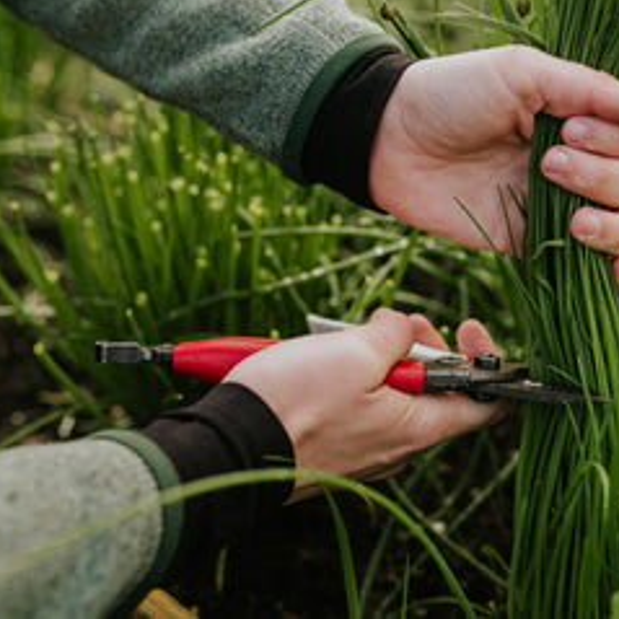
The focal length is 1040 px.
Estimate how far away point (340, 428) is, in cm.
37.3
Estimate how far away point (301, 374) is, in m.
0.358
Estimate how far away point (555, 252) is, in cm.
36.7
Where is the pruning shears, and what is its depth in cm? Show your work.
Location: (402, 376)
Endpoints: (97, 345), (599, 397)
Apparent size = √((599 − 97)² + (397 − 345)²) = 505 px
Actual size ≈ 18.5 cm
Distance = focal length × actual size / apparent size = 1040 × 18.5 / 505 = 38.1 cm
